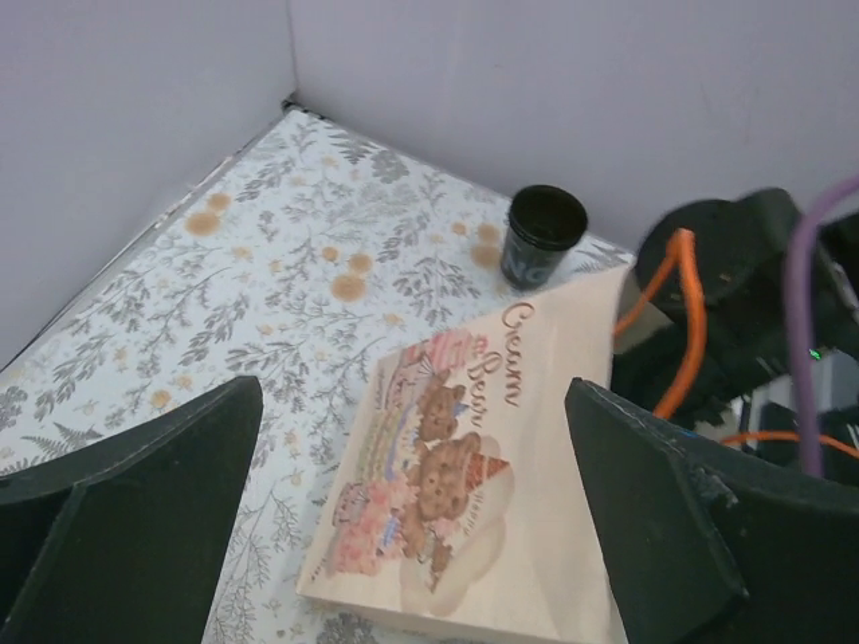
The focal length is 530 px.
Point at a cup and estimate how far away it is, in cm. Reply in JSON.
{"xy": [546, 218], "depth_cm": 61.9}
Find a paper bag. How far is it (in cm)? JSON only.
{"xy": [454, 533], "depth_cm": 29.5}
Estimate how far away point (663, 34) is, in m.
0.55
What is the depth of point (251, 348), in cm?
56.7
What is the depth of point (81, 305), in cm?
57.3
